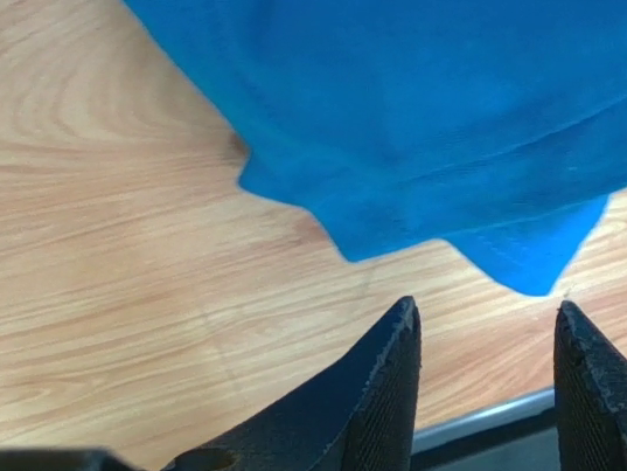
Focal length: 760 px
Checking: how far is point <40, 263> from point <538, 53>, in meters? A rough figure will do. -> Approximately 0.14 m
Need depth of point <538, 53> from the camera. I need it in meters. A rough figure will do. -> Approximately 0.16 m
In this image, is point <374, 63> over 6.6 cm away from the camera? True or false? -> True
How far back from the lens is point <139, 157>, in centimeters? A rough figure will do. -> Approximately 19 cm
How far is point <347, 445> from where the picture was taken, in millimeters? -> Approximately 81 mm
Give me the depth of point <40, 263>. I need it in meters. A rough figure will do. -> Approximately 0.21 m
